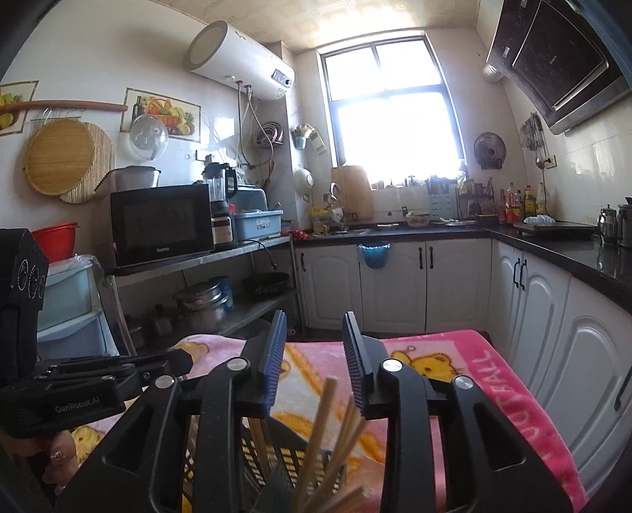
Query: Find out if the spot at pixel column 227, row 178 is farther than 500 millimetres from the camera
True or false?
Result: true
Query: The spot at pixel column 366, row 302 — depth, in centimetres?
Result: The spot at pixel column 366, row 302 sits about 151.4 centimetres away.
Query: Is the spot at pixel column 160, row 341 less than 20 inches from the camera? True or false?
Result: false
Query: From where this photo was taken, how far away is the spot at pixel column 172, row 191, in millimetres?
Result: Maybe 745 millimetres.
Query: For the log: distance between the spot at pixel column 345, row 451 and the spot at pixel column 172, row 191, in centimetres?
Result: About 89.4 centimetres apart.
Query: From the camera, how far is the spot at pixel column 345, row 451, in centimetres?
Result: It's about 13.9 centimetres away.
